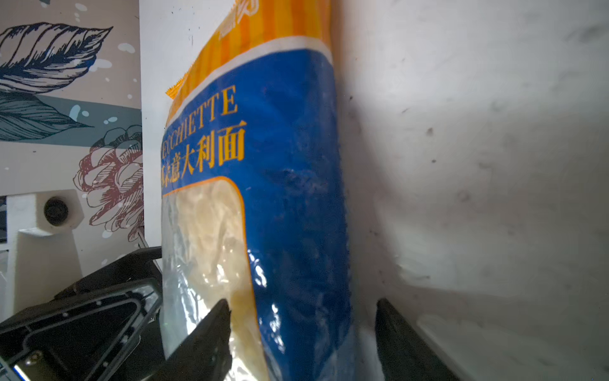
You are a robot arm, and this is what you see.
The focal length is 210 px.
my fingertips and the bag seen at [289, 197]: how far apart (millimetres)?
48
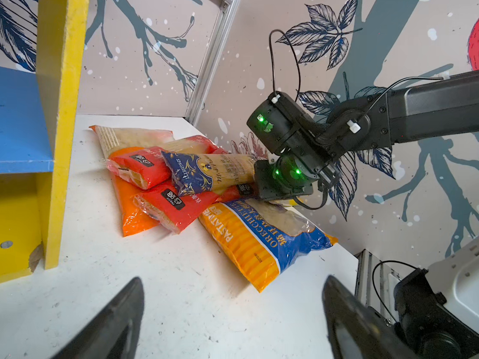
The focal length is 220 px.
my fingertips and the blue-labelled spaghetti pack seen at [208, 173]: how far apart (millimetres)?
313
